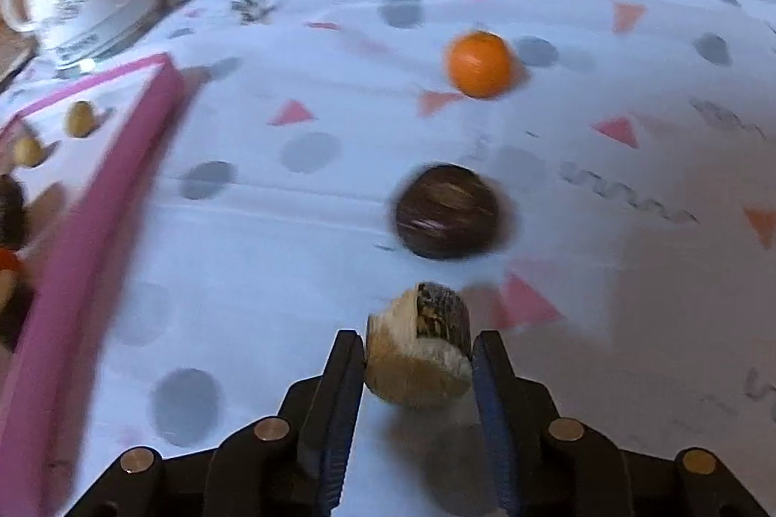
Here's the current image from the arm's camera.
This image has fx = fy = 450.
(1) Determine whether the orange @ (482, 62) is narrower than 3 inches.
a) No
b) Yes
Solution: b
(2) Determine whether the dark brown fruit @ (449, 215) is narrower than 1 inch.
a) Yes
b) No
Solution: b
(3) how far is the cloth @ (755, 258) from the dark brown fruit @ (449, 215) in real life
a) 8.2 inches
b) 11.8 inches
c) 5.8 inches
d) 16.8 inches
Solution: c
(4) Given the orange @ (482, 62) and the dark brown fruit @ (449, 215), return the one closer to the camera.
a) the orange
b) the dark brown fruit
Solution: b
